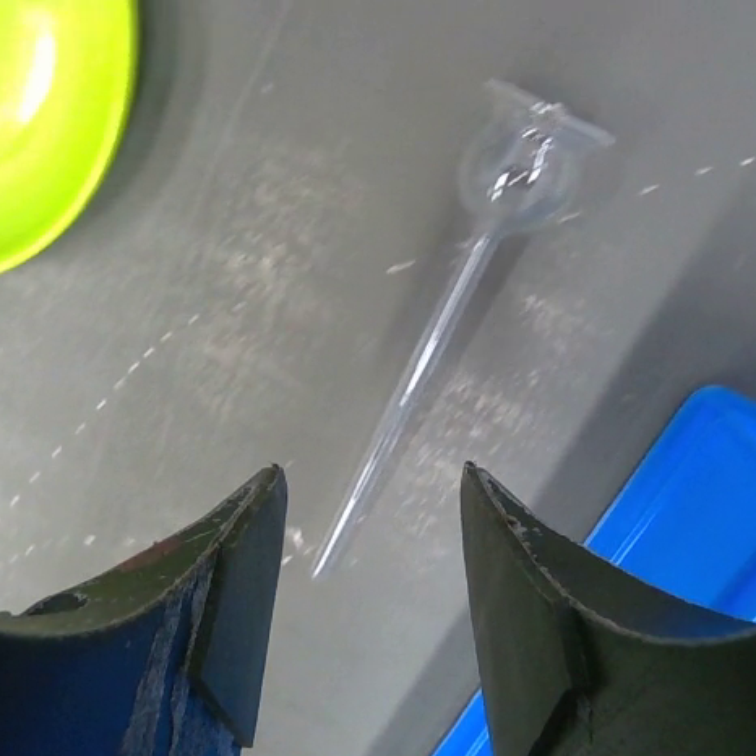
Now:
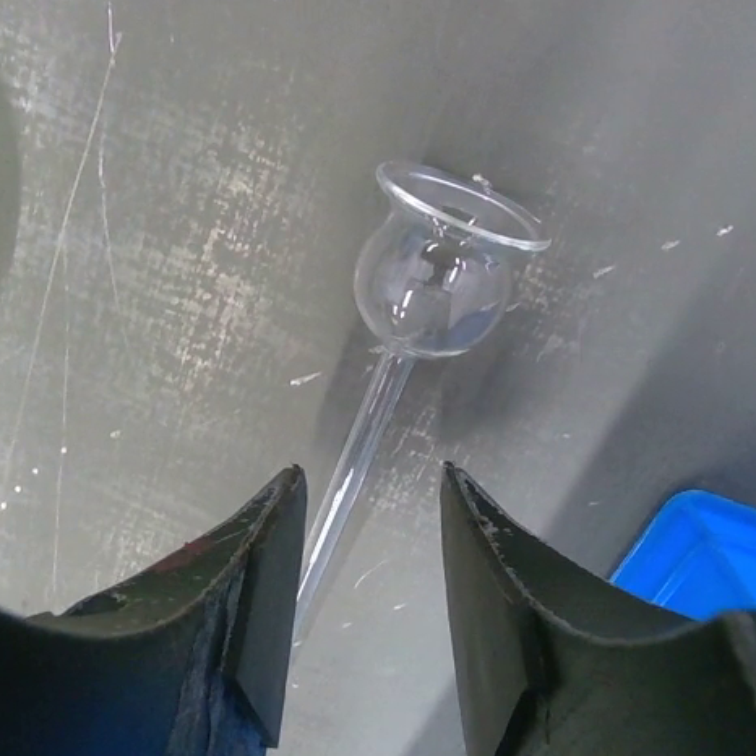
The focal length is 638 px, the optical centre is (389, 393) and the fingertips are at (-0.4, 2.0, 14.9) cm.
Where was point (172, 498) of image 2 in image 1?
[276, 369]
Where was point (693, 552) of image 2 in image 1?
[712, 443]
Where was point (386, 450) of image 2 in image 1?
[461, 335]
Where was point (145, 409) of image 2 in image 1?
[267, 285]
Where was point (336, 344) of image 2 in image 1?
[430, 238]
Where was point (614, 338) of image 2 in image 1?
[652, 248]
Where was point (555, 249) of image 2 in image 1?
[611, 168]
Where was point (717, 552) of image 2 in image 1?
[735, 445]
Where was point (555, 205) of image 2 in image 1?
[615, 130]
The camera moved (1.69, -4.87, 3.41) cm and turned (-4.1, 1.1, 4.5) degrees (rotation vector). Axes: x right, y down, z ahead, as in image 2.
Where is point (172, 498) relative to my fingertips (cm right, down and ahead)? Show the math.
In image 1: (276, 369)
Lens distortion: small
Corrected for the turn = (276, 369) rotated by (4.1, -1.1, -4.5) degrees = (259, 332)
Parallax in y = 332 - 498 = -166 px
Pixels from centre = 332 - 393 = -61 px
Depth = (focal length × move down - pixels from centre × move ahead) / parallax = (638 × (-4.87) - (-61) × 3.41) / (-166) = (-3107.06 - (-208.01)) / (-166) = -2899.05 / (-166) = 17.5 cm
Right of the camera = (x - centre x) × depth / focal length = (172 - 389) × 17.5 / 638 = -6.0 cm
Down from the camera = (y - centre y) × depth / focal length = (498 - 393) × 17.5 / 638 = 2.9 cm
Offset = (right, down, depth) - fingertips = (-6.0, 2.9, 17.5) - (-0.4, 2.0, 14.9) = (-5.6, 0.9, 2.6) cm
Between the fingers? no
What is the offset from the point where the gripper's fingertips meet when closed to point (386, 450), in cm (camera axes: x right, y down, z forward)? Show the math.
In image 1: (461, 335)
Lens distortion: small
Corrected for the turn = (461, 335) rotated by (4.1, -1.1, -4.5) degrees = (443, 284)
Parallax in y = 284 - 450 = -166 px
Pixels from centre = 284 - 393 = -109 px
Depth = (focal length × move down - pixels from centre × move ahead) / parallax = (638 × (-4.87) - (-109) × 3.41) / (-166) = (-3107.06 - (-371.69)) / (-166) = -2735.37 / (-166) = 16.5 cm
Right of the camera = (x - centre x) × depth / focal length = (386 - 389) × 16.5 / 638 = -0.1 cm
Down from the camera = (y - centre y) × depth / focal length = (450 - 393) × 16.5 / 638 = 1.5 cm
Offset = (right, down, depth) - fingertips = (-0.1, 1.5, 16.5) - (-0.4, 2.0, 14.9) = (0.3, -0.5, 1.6) cm
Between the fingers? maybe
